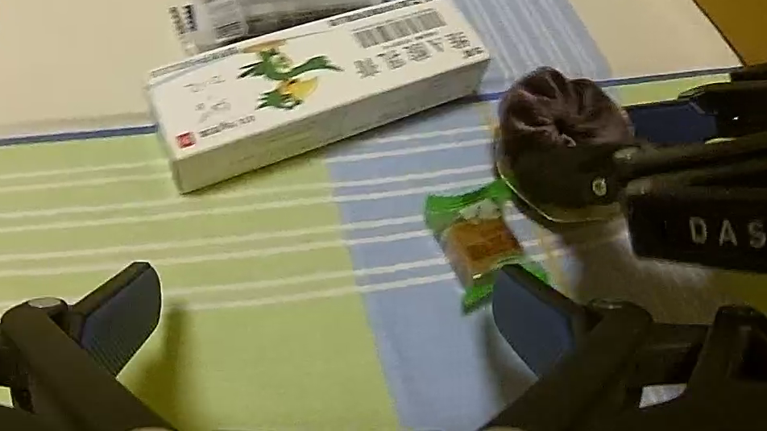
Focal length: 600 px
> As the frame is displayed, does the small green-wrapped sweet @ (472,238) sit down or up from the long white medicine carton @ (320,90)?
down
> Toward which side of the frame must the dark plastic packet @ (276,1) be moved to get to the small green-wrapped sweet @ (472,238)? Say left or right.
right
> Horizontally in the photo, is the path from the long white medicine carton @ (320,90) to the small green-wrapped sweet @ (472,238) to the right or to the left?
right
